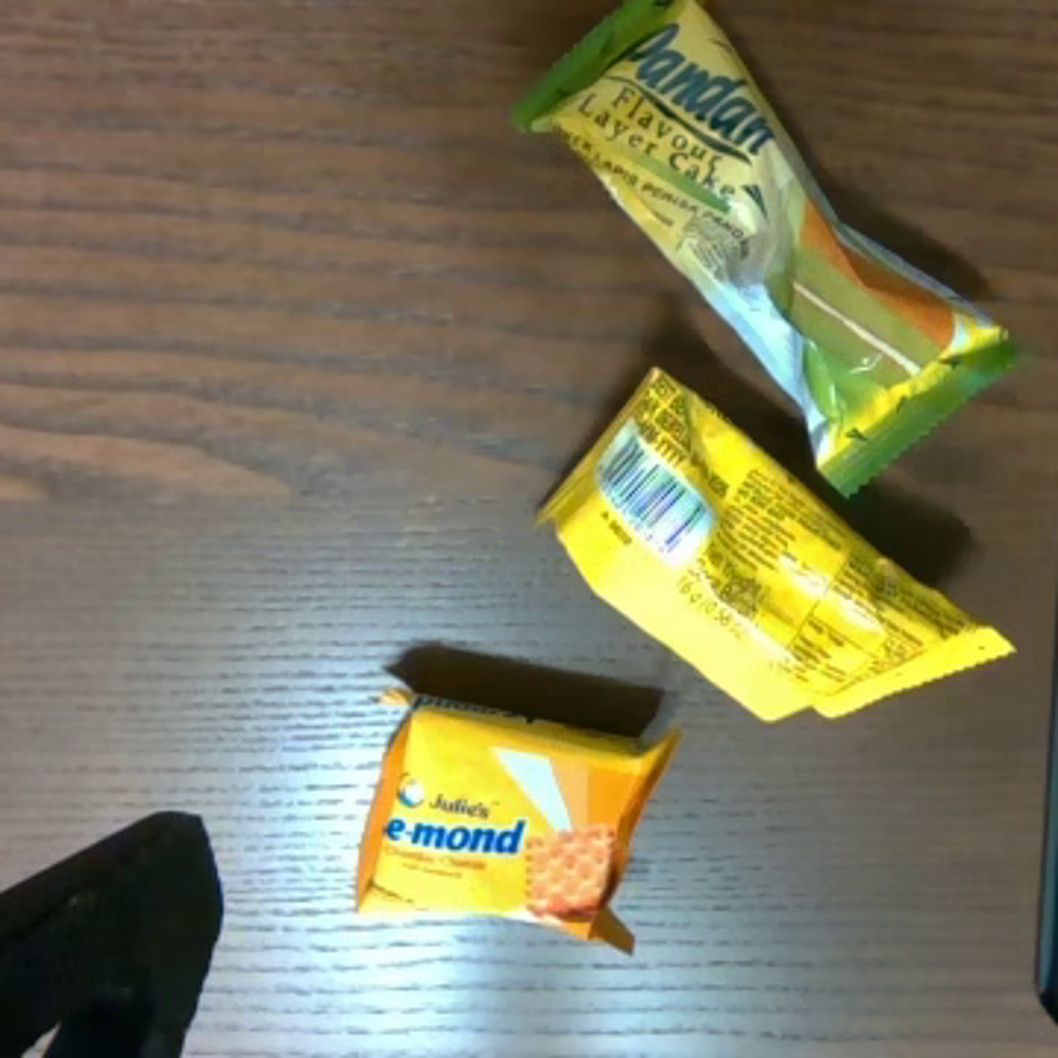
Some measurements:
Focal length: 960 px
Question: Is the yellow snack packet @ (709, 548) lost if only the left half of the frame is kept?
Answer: Yes

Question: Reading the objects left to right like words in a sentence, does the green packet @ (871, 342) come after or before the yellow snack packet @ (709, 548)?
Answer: After

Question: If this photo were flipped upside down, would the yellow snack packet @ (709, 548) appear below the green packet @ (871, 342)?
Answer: No

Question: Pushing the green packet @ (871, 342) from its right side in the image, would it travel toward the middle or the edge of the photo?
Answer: The middle

